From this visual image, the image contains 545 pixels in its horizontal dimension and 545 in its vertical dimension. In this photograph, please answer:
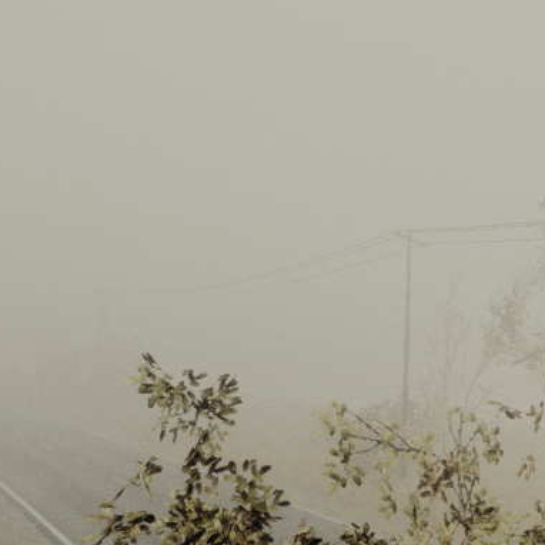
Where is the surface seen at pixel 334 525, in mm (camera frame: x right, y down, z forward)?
(2253, 8898, 15362)

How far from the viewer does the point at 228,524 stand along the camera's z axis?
3.99 meters

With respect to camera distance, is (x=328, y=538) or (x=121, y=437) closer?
(x=328, y=538)

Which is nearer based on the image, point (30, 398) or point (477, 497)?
point (477, 497)

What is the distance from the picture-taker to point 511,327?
51.1 feet

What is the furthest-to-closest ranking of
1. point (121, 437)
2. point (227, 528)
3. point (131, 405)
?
1. point (131, 405)
2. point (121, 437)
3. point (227, 528)

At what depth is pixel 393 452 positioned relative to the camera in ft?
13.1

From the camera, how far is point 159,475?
22108mm

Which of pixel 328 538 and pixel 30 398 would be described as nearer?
pixel 328 538

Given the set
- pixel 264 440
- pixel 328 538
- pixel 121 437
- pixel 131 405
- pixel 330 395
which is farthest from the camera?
pixel 330 395

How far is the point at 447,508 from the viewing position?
52.8ft

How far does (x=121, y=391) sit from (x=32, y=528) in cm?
3366

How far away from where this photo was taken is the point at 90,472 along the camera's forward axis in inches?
902

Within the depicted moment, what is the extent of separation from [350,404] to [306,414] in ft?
45.2

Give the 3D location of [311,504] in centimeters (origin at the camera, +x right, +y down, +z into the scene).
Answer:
(170, 943, 1796)

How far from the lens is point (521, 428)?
25036mm

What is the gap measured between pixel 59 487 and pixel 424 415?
690 inches
